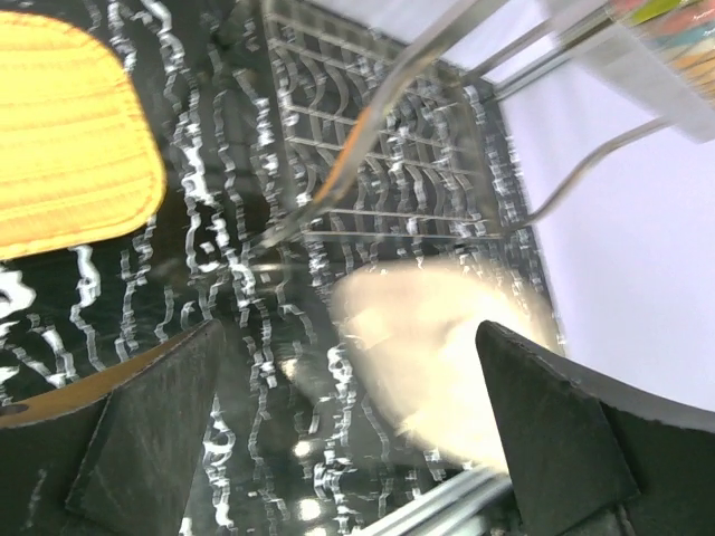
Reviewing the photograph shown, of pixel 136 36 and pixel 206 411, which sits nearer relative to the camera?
pixel 206 411

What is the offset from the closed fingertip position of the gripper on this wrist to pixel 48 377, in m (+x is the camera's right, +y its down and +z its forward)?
(-0.239, 0.063, 0.185)

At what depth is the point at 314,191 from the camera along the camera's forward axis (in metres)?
0.552

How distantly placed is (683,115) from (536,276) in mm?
534

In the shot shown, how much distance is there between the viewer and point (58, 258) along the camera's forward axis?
14.04 inches

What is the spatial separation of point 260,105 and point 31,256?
0.301 metres

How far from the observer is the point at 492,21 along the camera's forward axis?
75.8cm

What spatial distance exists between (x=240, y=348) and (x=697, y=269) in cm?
75.1

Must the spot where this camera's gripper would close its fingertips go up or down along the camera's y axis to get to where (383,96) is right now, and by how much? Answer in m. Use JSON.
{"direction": "up", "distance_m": 0.146}

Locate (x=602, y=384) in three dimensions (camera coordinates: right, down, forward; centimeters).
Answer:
(5.0, 2.3, 8.8)

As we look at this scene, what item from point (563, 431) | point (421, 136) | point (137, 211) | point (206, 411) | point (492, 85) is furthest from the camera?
point (492, 85)

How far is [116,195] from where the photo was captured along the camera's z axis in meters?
0.382

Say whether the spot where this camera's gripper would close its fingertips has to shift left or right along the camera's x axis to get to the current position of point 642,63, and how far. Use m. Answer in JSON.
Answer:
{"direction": "right", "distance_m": 0.180}

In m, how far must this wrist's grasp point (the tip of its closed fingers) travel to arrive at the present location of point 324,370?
0.363

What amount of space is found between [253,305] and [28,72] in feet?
0.908

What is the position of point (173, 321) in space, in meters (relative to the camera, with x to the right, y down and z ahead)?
(-0.173, 0.046, 0.404)

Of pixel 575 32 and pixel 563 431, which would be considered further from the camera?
pixel 575 32

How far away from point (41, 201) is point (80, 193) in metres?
0.029

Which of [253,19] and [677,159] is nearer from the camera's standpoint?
[253,19]

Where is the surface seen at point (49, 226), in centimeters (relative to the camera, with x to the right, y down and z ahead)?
(-24.7, -3.7, 34.4)

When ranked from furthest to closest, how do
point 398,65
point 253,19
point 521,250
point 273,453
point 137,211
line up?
point 521,250 → point 253,19 → point 273,453 → point 137,211 → point 398,65

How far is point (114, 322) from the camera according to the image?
37.2cm

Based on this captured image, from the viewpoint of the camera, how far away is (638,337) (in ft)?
2.607

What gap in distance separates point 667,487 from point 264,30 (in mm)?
627

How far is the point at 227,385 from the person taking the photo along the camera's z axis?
16.58 inches

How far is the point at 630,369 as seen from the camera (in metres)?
0.806

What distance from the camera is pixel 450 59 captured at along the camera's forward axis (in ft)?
2.764
